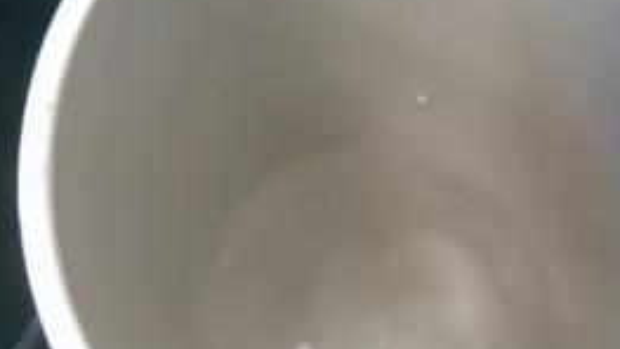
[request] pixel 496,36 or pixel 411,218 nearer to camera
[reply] That would be pixel 496,36.
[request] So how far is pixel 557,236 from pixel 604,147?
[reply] About 0.8 inches.
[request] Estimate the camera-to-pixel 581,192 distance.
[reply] Looks like 4.7 inches.
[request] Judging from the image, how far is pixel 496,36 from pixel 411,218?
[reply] They're about 1.6 inches apart.
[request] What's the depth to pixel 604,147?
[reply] Estimated at 4.4 inches.
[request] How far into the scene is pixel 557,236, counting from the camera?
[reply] Its depth is about 5.0 inches.
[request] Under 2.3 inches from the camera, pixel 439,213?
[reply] No.
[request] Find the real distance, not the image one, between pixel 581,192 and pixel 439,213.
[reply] That's roughly 1.2 inches.
